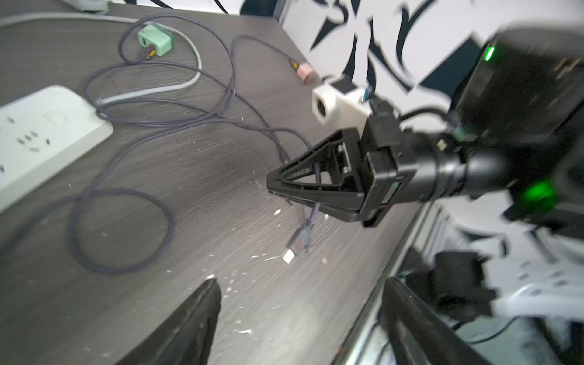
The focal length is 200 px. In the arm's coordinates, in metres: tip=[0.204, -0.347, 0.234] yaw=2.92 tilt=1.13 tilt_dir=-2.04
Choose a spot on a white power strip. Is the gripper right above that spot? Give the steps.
White power strip: pixel (55, 126)
Where the gripper would land: (216, 312)
Error right in the picture ≈ -0.223 m
Error up in the picture ≈ 0.166 m
Picture right, in the arm's axes = (cos(yaw), sin(yaw)) = (cos(2.92), sin(2.92)) = (-0.976, 0.220)
Picture up, in the arm's axes = (-sin(yaw), cos(yaw)) = (-0.220, -0.976)
Move = error right × picture right + error up × picture up = -0.223 × (-0.976, 0.220) + 0.166 × (-0.220, -0.976) = (0.181, -0.211) m
New position = tip + move = (0.204, -0.347) + (0.181, -0.211) = (0.385, -0.558) m
Length of the move = √(0.181² + (-0.211)²) = 0.278 m
Lined up (within 0.02 m)? 0.278 ≥ 0.02, so no
